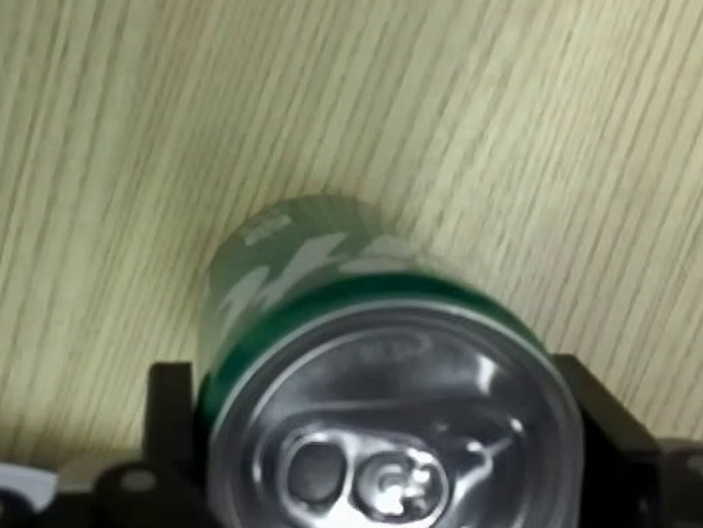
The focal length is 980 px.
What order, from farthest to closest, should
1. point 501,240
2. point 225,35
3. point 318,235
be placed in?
point 501,240 → point 225,35 → point 318,235

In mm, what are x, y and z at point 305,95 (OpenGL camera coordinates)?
(-11, 40, -238)

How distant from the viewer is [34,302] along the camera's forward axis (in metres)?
0.235

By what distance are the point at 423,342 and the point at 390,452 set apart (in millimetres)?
16

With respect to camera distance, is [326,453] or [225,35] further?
[225,35]

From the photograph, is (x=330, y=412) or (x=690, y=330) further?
(x=690, y=330)

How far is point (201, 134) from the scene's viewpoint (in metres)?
0.236

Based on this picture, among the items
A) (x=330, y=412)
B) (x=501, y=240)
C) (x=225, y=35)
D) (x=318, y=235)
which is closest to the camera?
(x=330, y=412)

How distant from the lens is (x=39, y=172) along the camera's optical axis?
0.230 metres

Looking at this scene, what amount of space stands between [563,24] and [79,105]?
115 millimetres

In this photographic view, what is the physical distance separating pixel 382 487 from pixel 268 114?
12.0 centimetres

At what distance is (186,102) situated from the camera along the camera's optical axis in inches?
9.19

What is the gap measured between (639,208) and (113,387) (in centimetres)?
13.7

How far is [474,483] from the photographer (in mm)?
143

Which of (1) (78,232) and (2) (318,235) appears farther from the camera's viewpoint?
(1) (78,232)

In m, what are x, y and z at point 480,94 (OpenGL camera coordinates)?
(0.029, 0.040, -0.245)

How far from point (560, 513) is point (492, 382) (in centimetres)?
2.1

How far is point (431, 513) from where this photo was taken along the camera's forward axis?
14.2 cm

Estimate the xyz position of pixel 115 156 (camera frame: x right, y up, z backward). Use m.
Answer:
(-0.057, 0.026, -0.233)

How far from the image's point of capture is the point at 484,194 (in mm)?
250

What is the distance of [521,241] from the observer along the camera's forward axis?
0.254m

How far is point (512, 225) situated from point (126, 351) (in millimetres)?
100

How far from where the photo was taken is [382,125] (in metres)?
0.243
